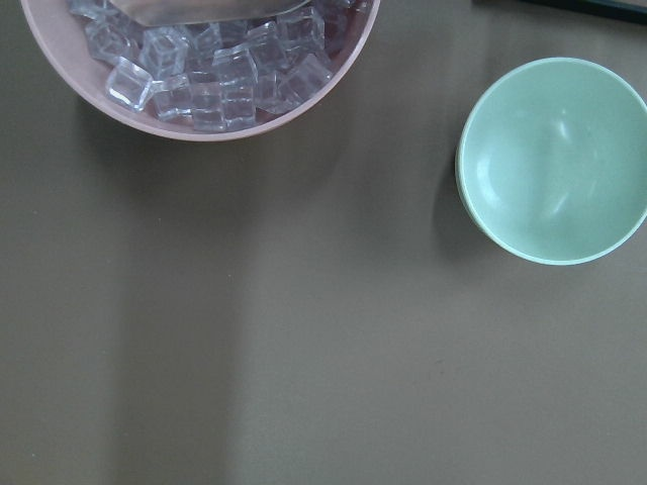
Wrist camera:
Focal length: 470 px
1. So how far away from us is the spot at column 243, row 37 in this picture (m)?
0.288 m.
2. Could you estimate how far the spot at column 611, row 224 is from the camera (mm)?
320 mm.
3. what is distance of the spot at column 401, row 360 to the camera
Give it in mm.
360 mm.
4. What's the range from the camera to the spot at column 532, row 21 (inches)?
14.1 in.
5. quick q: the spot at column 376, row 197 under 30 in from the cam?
Yes.
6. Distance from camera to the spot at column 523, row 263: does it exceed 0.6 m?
No.
